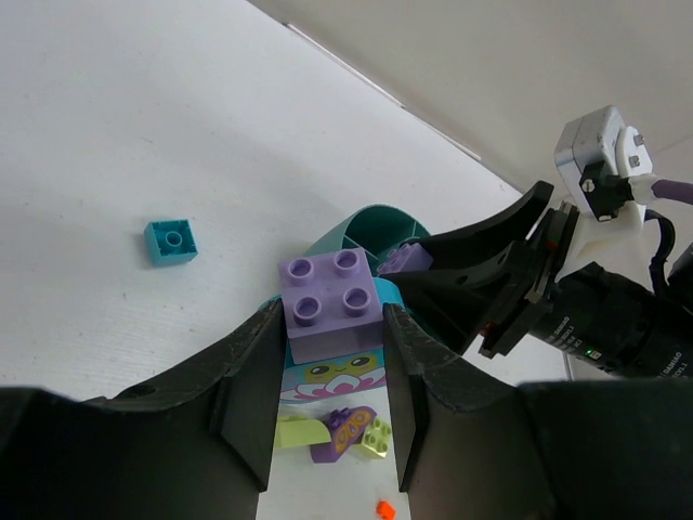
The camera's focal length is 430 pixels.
How much distance separates the camera from the purple four-stud brick at pixel (327,296)? Answer in cm. Format: JSON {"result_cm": 14.3}
Which is nearer to the camera, would you say: the spot at pixel (273,202) or the spot at pixel (410,251)? Format: JSON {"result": "spot at pixel (410,251)"}
Which sits closer to the camera, the spot at pixel (533,161) or the spot at pixel (400,333), in this frame? Format: JSON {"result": "spot at pixel (400,333)"}
